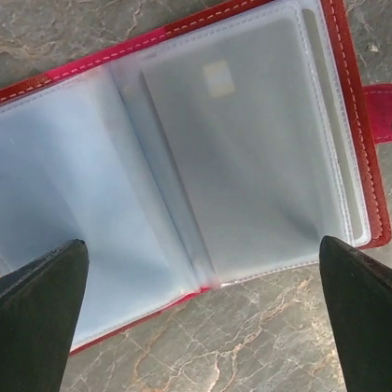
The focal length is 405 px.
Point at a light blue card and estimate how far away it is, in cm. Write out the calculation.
Location: (38, 177)
Edge pixels: (11, 105), (108, 331)
Size in the image = sqrt((108 - 11)**2 + (331 - 105)**2) = 246 px
True size ~ 9.2 cm
Depth = focal length * true size / size in the image = 405 * 9.2 / 246 = 15.1 cm
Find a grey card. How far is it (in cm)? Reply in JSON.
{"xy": [243, 140], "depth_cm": 14.1}
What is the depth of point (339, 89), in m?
0.135
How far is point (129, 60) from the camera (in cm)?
13.5
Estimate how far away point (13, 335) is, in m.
0.092
